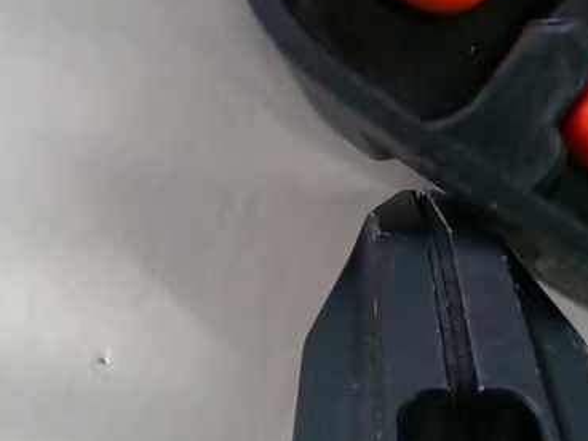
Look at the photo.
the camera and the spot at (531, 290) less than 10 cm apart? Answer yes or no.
Yes
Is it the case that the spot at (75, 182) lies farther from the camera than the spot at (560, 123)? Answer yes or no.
Yes
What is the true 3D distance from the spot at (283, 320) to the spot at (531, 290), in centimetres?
4.0
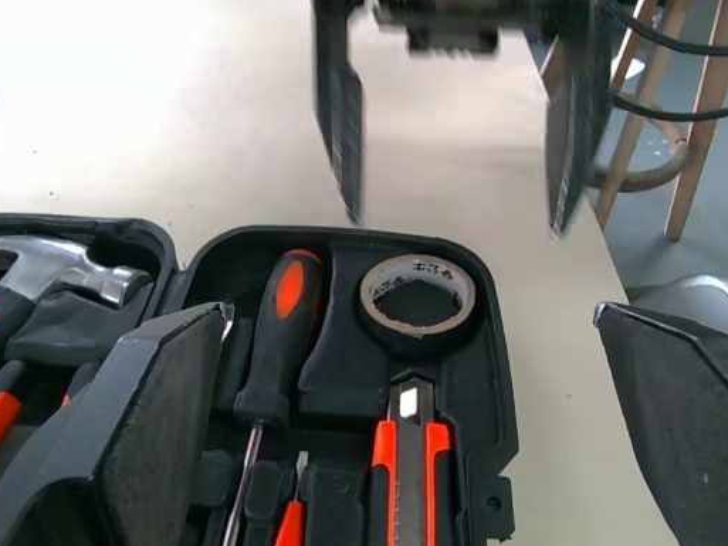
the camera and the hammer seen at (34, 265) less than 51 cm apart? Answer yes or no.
Yes
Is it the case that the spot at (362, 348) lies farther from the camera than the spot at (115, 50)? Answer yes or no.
No
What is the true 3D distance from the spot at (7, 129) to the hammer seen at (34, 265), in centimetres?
13.5
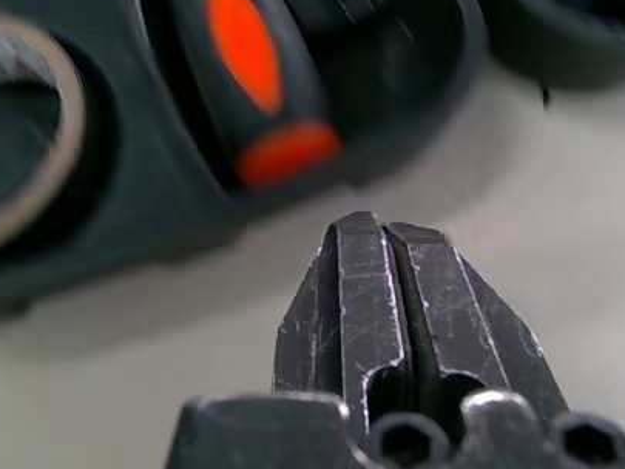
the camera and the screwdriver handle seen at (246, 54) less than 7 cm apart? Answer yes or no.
No
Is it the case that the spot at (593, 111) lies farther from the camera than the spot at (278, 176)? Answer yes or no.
Yes
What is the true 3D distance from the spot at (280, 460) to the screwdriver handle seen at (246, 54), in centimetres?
9.3
